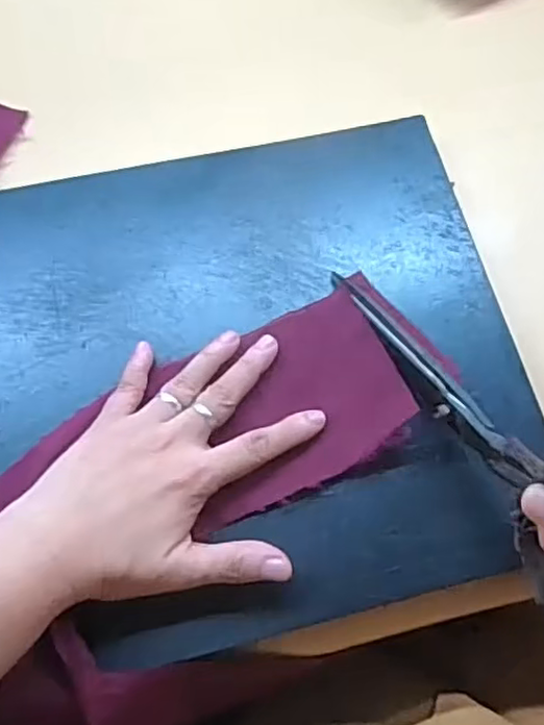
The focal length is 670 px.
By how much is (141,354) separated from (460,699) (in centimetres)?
28.0

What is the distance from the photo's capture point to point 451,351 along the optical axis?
39.1 centimetres

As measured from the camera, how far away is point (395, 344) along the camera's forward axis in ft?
1.222

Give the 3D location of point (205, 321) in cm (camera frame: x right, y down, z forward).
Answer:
(-3.9, -2.5, 40.2)

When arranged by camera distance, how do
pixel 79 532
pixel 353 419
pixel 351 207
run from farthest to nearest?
pixel 351 207
pixel 353 419
pixel 79 532

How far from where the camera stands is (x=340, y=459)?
36.6cm

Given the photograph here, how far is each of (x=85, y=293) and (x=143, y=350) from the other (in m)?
0.056

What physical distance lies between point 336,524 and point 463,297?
0.515 feet

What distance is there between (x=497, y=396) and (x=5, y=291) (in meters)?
0.294

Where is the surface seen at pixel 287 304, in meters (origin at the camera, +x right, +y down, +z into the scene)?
(0.009, -0.035, 0.404)

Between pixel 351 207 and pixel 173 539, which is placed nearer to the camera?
pixel 173 539

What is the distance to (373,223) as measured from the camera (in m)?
0.422

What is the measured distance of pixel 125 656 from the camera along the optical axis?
1.098 feet

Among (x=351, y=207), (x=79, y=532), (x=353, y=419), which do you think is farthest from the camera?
(x=351, y=207)

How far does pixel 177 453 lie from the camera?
13.65 inches

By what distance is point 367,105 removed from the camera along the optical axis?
451mm

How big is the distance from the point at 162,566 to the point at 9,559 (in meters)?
0.068

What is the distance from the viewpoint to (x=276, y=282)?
0.409 meters

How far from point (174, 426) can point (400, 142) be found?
240mm

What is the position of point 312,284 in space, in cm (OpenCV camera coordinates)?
(2.5, -4.8, 40.9)

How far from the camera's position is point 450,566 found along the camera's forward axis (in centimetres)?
34.5

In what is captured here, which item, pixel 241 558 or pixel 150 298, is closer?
pixel 241 558
